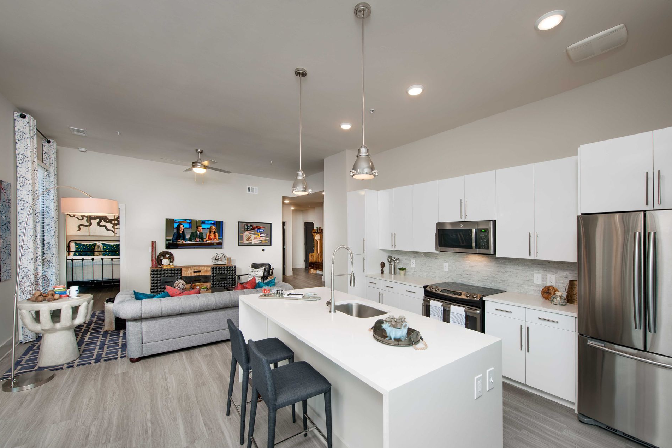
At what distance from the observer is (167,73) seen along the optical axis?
2.83 m

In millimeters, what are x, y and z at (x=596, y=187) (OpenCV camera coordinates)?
(2115, -295, 2367)

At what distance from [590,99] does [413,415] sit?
3509 mm

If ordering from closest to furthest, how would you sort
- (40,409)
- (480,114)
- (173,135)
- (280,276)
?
1. (40,409)
2. (480,114)
3. (173,135)
4. (280,276)

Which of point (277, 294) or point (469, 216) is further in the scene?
point (469, 216)

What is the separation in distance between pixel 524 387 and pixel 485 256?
151 centimetres

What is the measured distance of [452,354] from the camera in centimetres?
151

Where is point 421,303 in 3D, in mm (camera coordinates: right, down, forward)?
(1132, 1046, 3838)

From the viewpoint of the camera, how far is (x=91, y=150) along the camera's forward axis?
5.67 meters

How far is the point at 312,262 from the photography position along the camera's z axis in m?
11.6

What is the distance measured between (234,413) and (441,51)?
3.61 meters

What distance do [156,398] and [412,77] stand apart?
13.0 feet

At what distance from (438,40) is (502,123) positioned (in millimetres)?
1839

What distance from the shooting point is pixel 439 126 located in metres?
4.13

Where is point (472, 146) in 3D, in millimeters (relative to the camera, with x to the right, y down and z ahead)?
(1863, -1057, 3975)

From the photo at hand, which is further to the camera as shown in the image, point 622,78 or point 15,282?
point 15,282

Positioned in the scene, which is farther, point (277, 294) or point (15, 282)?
point (15, 282)

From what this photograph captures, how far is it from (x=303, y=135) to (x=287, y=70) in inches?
70.3

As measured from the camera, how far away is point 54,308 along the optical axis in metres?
3.29

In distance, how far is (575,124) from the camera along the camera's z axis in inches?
120

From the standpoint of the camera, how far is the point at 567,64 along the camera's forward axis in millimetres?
2636

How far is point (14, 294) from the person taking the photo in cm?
370

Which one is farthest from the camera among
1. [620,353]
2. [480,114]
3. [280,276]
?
[280,276]
